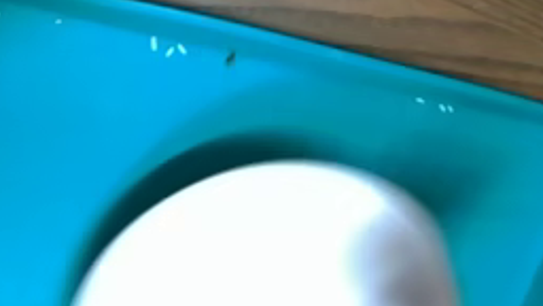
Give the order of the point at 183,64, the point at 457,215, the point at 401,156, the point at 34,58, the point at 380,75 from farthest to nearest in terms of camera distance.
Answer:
the point at 457,215 → the point at 401,156 → the point at 380,75 → the point at 183,64 → the point at 34,58

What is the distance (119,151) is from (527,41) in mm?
226

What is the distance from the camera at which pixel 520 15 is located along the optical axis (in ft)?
1.196

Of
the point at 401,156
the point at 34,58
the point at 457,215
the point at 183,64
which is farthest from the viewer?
the point at 457,215

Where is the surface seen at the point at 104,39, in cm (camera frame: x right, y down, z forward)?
(-6.9, -4.7, 28.3)

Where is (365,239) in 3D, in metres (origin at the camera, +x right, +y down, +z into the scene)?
(0.050, 0.045, 0.374)

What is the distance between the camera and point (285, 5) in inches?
12.21

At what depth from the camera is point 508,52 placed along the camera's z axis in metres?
0.371

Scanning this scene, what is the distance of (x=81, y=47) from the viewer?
11.05 inches

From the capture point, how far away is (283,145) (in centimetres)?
33.8

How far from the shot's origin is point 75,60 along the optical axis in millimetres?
282

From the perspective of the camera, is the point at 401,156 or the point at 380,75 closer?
the point at 380,75

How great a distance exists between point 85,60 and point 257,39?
0.074 m

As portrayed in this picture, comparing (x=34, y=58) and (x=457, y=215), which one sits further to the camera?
(x=457, y=215)

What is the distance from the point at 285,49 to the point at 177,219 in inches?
3.62

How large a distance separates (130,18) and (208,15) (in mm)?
34

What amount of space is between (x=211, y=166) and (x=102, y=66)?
7.2 cm

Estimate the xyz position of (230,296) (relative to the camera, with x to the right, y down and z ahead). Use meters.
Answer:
(-0.020, 0.070, 0.351)

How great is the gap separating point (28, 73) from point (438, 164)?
0.725 ft

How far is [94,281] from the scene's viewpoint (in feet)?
1.044

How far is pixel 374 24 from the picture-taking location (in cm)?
33.2

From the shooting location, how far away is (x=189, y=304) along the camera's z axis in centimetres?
34.3
